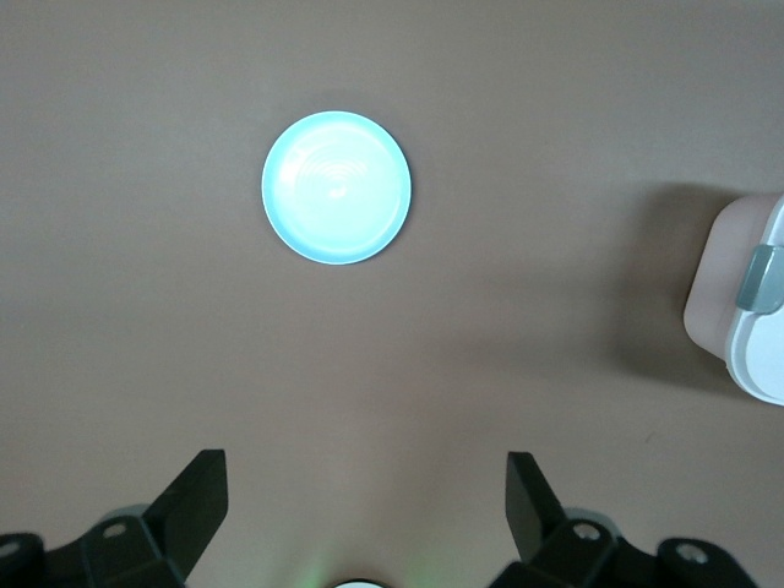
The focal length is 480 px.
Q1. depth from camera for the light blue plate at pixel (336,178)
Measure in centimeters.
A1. 59.1 centimeters

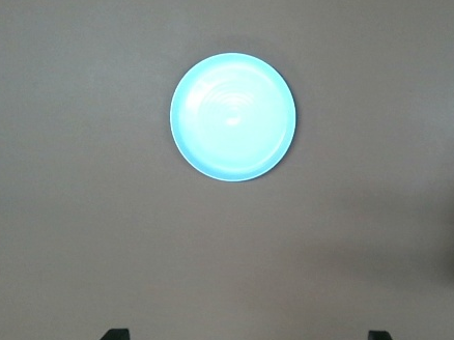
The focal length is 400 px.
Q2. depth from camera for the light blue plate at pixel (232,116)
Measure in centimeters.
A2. 59.8 centimeters

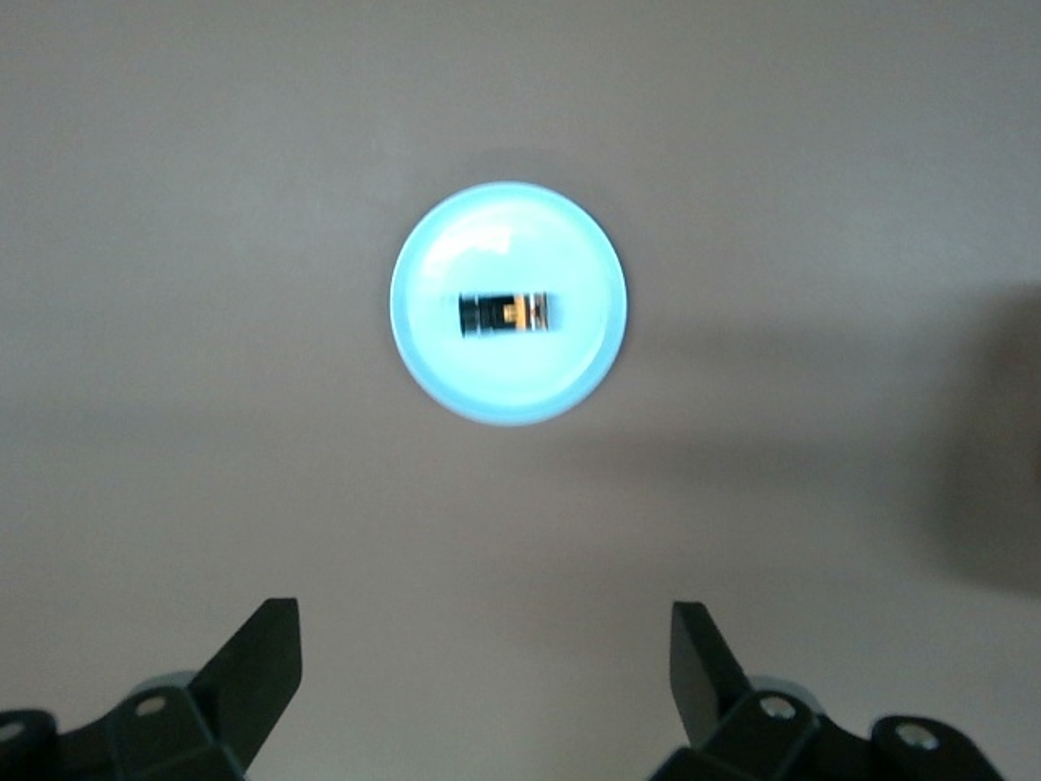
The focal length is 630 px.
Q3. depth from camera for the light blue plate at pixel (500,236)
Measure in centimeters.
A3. 49.2 centimeters

